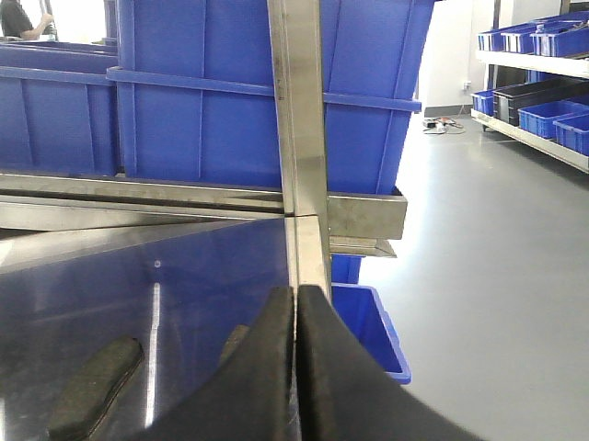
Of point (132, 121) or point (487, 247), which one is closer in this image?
point (132, 121)

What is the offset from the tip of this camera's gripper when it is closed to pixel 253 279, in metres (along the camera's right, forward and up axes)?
(-0.047, 0.377, -0.052)

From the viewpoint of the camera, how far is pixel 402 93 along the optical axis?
27.78 inches

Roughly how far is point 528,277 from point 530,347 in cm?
53.3

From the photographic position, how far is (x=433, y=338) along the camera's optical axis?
68.87 inches

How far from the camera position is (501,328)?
179.2 cm

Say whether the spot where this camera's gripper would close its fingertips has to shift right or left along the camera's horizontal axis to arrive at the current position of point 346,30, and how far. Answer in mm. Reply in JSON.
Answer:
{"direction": "right", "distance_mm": 72}

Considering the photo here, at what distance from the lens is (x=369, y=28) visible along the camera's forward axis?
26.30 inches

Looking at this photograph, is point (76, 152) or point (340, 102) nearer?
point (340, 102)

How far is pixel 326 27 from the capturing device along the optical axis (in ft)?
2.15

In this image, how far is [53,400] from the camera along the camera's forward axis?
34.4 centimetres

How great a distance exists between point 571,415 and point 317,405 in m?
1.66

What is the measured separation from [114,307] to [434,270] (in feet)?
6.47

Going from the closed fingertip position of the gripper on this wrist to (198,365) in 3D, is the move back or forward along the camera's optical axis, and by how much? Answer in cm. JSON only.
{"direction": "forward", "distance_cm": 25.1}

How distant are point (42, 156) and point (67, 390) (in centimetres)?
53.8

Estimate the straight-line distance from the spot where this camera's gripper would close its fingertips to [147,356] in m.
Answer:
0.31

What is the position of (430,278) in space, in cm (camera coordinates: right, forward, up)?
(62.8, 215.6, -35.0)

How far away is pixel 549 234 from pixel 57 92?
2.55 m

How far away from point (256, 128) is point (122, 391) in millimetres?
454

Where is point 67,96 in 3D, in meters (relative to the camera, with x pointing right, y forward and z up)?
(-0.357, 0.721, 0.169)

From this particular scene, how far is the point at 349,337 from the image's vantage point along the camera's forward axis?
0.299ft

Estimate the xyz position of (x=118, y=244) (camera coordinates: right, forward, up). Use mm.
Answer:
(-234, 604, -53)

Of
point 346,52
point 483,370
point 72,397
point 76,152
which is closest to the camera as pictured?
point 72,397

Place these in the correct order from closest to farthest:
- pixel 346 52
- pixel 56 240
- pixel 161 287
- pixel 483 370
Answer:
1. pixel 161 287
2. pixel 56 240
3. pixel 346 52
4. pixel 483 370

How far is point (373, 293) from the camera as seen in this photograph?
1254 millimetres

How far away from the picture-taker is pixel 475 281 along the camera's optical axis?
211.6cm

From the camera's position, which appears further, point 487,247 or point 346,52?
point 487,247
